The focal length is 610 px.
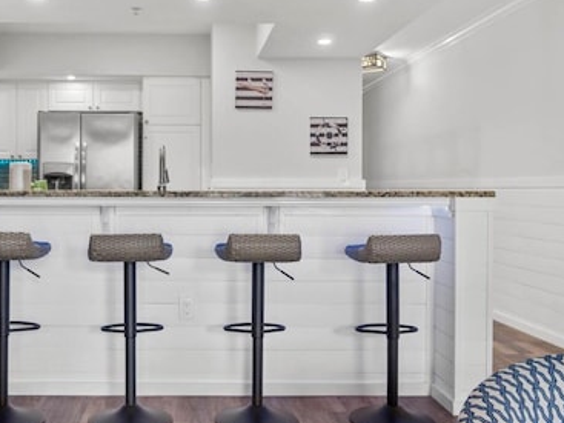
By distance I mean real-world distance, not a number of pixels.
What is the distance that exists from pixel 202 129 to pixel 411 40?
7.51ft

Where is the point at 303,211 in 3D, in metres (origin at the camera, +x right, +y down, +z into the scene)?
(0.10, 0.00, 3.17)

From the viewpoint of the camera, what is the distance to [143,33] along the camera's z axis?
5.90 m

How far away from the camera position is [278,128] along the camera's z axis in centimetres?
568

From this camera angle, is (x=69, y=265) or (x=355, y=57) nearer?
(x=69, y=265)

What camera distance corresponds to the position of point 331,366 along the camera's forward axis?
10.7ft

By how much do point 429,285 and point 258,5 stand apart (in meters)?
1.97

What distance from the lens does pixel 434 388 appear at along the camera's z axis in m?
3.30

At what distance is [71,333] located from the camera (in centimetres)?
304

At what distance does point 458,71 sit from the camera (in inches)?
236

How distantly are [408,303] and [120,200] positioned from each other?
1.58 meters

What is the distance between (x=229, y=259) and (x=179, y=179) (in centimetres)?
351

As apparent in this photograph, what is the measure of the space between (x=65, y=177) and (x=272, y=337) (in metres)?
3.42

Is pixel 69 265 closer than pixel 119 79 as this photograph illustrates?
Yes

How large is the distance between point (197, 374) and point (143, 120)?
11.5 ft

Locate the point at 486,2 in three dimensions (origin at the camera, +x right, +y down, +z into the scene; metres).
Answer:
(1.59, -1.66, 5.01)

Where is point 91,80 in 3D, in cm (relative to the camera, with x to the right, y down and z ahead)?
(-197, -135, 607)

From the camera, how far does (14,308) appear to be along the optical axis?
2991mm

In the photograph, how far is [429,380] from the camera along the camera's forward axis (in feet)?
11.0

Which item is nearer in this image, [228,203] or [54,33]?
[228,203]

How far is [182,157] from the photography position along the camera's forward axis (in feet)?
19.9
